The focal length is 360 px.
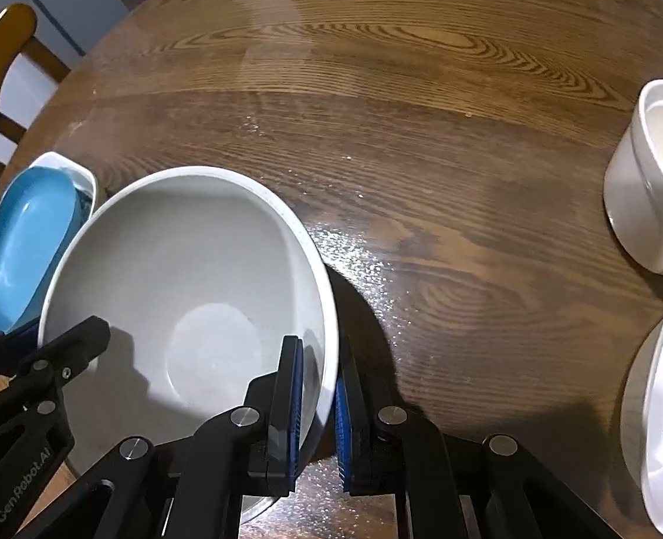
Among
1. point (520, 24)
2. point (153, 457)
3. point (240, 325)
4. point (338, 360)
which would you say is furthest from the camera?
point (520, 24)

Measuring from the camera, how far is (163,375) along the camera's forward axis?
0.164m

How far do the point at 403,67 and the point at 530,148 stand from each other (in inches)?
3.73

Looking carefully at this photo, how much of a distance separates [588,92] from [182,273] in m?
0.269

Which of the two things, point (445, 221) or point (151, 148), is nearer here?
point (445, 221)

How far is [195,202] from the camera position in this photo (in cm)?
14.3

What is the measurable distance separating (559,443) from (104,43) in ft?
1.859

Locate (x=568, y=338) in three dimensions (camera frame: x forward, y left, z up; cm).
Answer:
(13.7, -10.8, -3.2)

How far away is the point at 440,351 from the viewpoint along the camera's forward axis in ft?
0.488

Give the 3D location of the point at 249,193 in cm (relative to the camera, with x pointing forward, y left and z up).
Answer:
(12.6, 2.9, 2.7)

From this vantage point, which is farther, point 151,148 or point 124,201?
point 151,148

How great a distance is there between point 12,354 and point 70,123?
0.901ft

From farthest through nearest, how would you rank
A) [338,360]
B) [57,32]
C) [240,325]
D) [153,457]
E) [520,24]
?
[57,32]
[520,24]
[240,325]
[338,360]
[153,457]

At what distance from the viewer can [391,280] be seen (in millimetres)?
163

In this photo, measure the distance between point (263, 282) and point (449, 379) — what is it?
0.298 ft

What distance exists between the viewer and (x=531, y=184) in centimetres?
16.2

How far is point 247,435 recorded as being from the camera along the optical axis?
0.241 feet

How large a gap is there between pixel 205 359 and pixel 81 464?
0.264 feet

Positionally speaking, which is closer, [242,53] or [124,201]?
[124,201]

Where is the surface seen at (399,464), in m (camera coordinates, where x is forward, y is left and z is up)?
(0.071, -0.015, -0.043)

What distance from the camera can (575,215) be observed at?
15.2 centimetres

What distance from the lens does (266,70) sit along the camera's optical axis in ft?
0.743

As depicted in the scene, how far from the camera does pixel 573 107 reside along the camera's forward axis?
170mm
